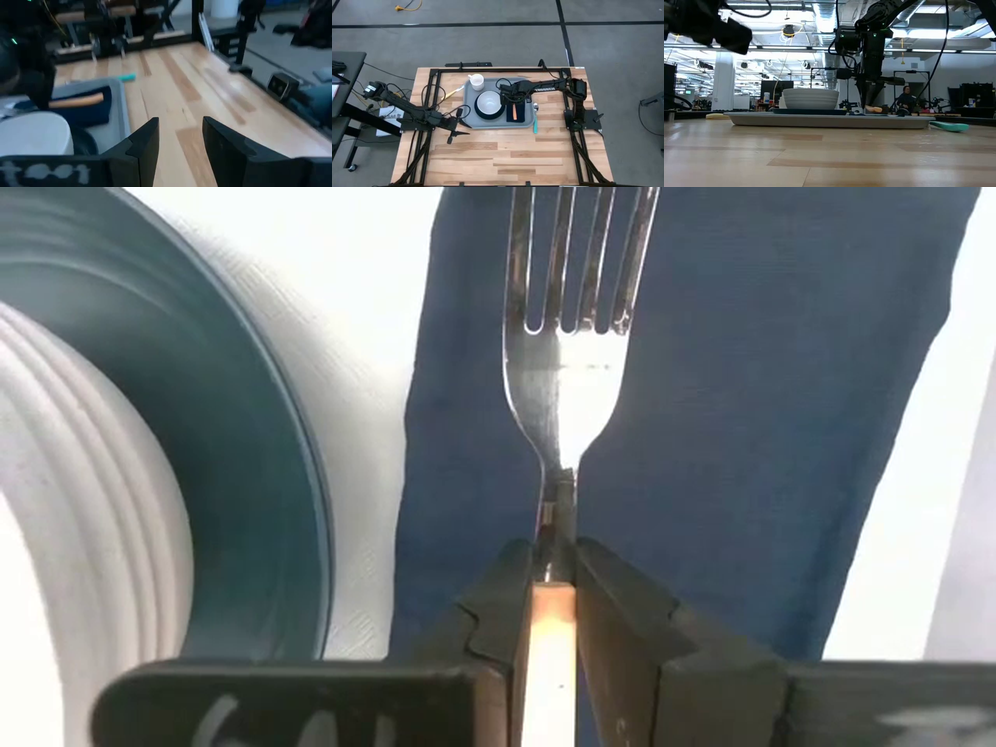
shift to point the fingers at the orange-handled fork at 575,328 ... 0.005 m right / 0.046 m up
pre-approach gripper alignment for the orange handle at 549,616 ... 0.002 m left / 0.002 m down
finger alignment to the tines at 596,258 ... 0.010 m right / 0.060 m up
the orange-handled fork at 575,328 offset from the fingertips along pointing direction ... 0.014 m
